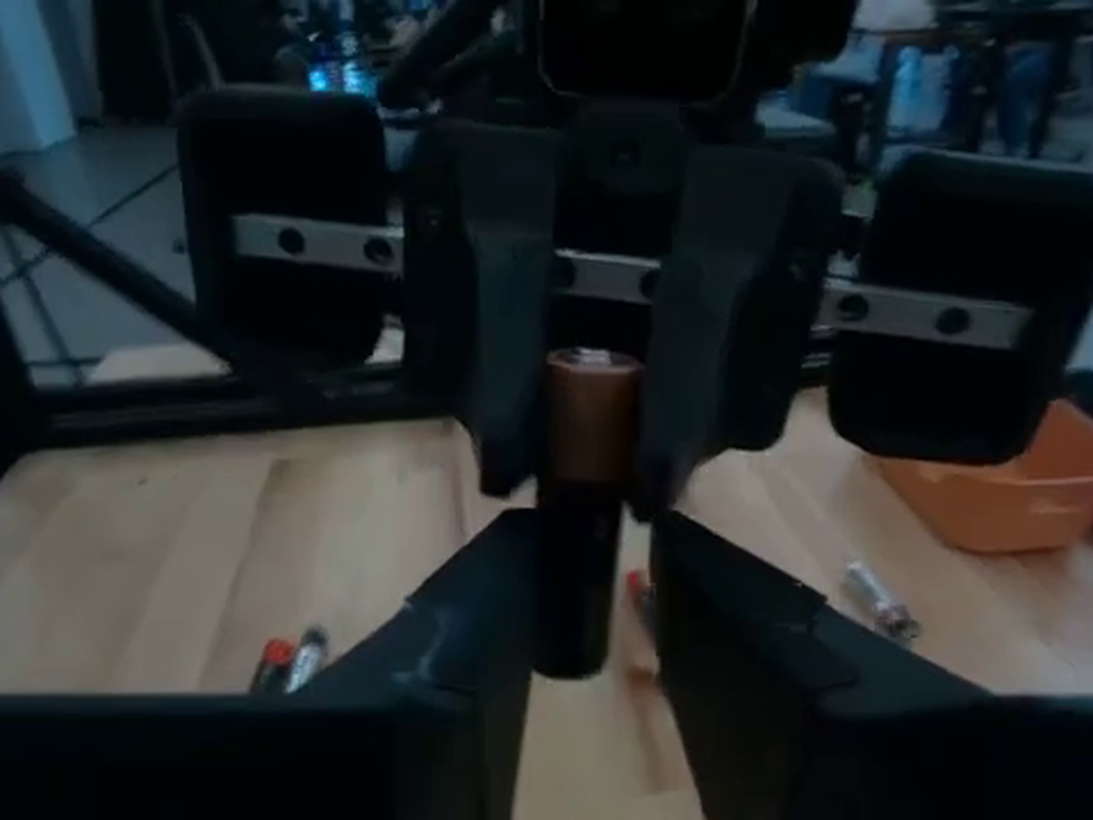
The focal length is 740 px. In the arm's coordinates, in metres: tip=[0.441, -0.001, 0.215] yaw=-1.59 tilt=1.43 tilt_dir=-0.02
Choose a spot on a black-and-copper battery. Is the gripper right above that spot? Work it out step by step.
Black-and-copper battery: at (593, 376)
Going straight down, the gripper lands at: (585, 541)
Gap right in the picture ≈ 0.001 m
Gap up in the picture ≈ 0.004 m
Picture right, in the arm's axes = (cos(yaw), sin(yaw)) = (cos(-1.59), sin(-1.59)) = (-0.019, -1.000)
Picture up, in the arm's axes = (-sin(yaw), cos(yaw)) = (1.000, -0.019)
Move = gap right × picture right + gap up × picture up = 0.001 × (-0.019, -1.000) + 0.004 × (1.000, -0.019) = (0.004, -0.001) m
Target = tip + move = (0.441, -0.001) + (0.004, -0.001) = (0.445, -0.002) m
Distance to move = √(0.004² + (-0.001)²) = 0.004 m
Lined up (within 0.02 m)? 0.004 < 0.02, so yes
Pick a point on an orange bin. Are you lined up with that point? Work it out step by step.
Orange bin: at (1023, 504)
Going straight down, the gripper lands at: (585, 541)
Gap right in the picture ≈ 0.262 m
Gap up in the picture ≈ 0.245 m
Picture right, in the arm's axes = (cos(yaw), sin(yaw)) = (cos(-1.59), sin(-1.59)) = (-0.019, -1.000)
Picture up, in the arm's axes = (-sin(yaw), cos(yaw)) = (1.000, -0.019)
Move = gap right × picture right + gap up × picture up = 0.262 × (-0.019, -1.000) + 0.245 × (1.000, -0.019) = (0.240, -0.267) m
Target = tip + move = (0.441, -0.001) + (0.240, -0.267) = (0.681, -0.268) m
Distance to move = √(0.240² + (-0.267)²) = 0.359 m
Lined up (within 0.02 m)? 0.359 ≥ 0.02, so no
